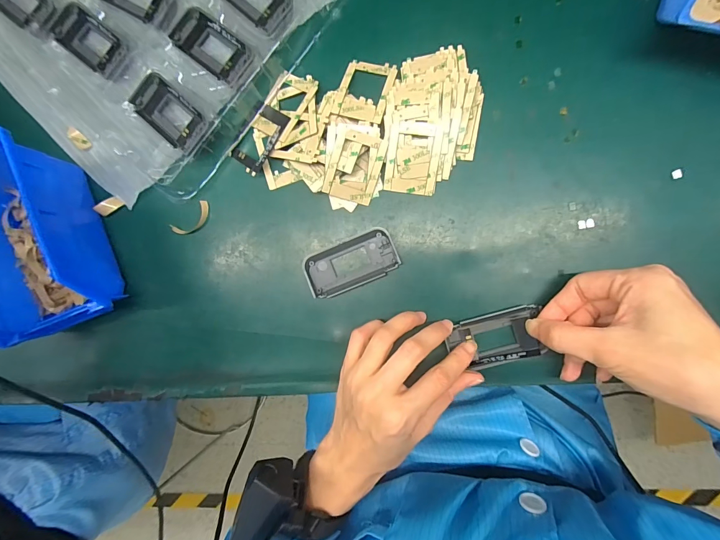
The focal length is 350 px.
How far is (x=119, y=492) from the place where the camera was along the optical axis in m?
0.480

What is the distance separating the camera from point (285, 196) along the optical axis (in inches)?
11.76

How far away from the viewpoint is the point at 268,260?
30.2 centimetres

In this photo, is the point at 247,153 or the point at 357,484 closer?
the point at 357,484

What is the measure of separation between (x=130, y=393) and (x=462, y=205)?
13.23 inches

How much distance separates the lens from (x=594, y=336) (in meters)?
0.222

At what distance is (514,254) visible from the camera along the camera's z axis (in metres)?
0.277

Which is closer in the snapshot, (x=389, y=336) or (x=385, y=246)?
(x=389, y=336)

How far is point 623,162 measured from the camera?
0.874 ft

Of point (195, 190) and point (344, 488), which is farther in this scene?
point (195, 190)

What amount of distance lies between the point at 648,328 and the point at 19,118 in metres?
0.521

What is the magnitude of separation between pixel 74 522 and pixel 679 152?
2.415ft

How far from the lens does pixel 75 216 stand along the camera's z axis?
296mm

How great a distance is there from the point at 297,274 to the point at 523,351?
190 mm

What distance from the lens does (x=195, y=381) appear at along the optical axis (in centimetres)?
31.2

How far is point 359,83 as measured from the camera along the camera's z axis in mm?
282

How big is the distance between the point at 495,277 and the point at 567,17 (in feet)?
0.664

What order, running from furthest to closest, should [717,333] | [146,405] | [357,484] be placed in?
[146,405] → [357,484] → [717,333]

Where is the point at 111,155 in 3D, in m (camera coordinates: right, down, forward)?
(-0.219, -0.101, 0.311)

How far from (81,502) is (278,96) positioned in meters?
0.528

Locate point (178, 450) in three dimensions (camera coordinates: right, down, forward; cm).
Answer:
(-56.2, 56.0, 109.6)

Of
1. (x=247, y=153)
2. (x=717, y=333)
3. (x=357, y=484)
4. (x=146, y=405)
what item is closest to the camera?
(x=717, y=333)

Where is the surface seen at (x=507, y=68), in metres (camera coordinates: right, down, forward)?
(0.114, -0.156, 0.274)
